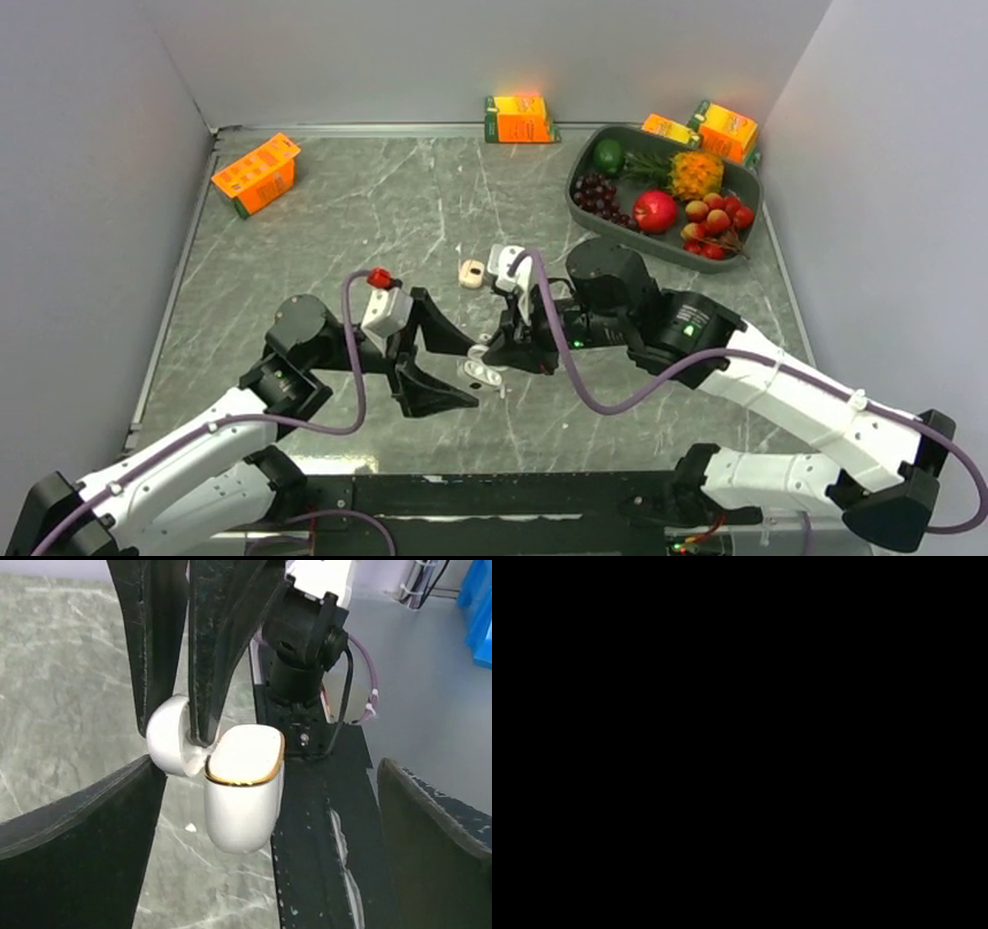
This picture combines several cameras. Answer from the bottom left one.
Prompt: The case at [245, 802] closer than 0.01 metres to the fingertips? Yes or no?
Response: No.

